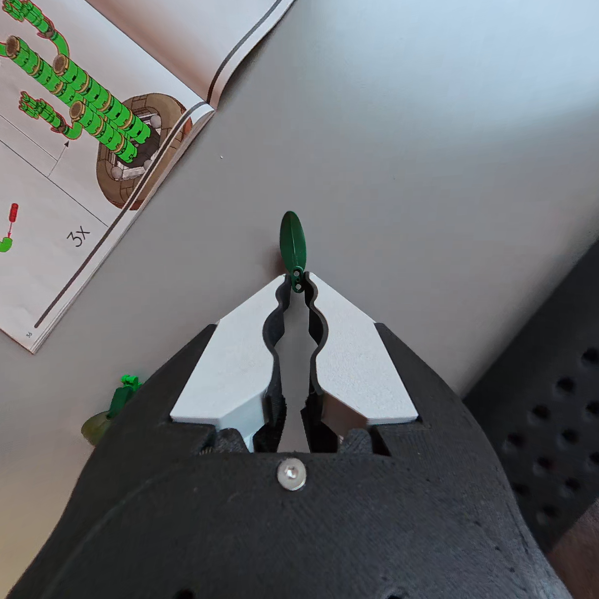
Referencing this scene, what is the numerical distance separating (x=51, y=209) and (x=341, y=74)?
19.8cm

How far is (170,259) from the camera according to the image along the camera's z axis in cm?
16.1

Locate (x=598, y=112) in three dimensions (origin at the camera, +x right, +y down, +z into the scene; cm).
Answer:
(18.3, -11.4, 15.4)

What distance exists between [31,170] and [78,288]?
7.6 cm

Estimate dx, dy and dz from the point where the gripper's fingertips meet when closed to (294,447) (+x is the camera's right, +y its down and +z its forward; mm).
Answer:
(-3, 115, 19)

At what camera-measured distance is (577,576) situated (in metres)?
0.172

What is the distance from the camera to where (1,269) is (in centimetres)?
16.1

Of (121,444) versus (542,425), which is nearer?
(121,444)

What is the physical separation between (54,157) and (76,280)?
0.248 ft

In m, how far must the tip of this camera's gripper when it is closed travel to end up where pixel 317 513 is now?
0.120

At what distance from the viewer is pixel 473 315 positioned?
0.164m

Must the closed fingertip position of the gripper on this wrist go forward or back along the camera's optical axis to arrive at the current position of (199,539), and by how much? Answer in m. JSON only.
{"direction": "back", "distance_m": 0.111}

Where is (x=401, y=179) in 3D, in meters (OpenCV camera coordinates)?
(0.064, -0.075, 0.157)

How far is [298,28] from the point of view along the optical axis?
0.150 metres

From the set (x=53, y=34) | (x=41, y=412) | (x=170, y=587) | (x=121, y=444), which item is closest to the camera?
(x=170, y=587)

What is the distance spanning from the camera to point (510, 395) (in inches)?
5.90

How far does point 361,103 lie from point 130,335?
8.16 inches

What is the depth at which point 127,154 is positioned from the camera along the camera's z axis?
0.152 metres

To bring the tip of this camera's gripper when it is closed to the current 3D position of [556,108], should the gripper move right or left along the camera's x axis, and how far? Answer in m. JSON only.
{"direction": "right", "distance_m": 0.158}

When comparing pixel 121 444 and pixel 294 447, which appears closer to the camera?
pixel 121 444

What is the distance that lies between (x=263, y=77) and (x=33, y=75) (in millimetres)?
134

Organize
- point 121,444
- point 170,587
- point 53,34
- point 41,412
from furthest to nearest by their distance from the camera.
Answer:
point 41,412
point 53,34
point 121,444
point 170,587

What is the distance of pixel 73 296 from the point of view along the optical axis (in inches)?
6.39

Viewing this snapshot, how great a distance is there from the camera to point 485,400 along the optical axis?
156mm

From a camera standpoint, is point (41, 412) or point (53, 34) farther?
point (41, 412)

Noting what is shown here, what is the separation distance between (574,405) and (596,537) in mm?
110

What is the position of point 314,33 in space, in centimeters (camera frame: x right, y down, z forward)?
(0.9, -15.9, 15.0)
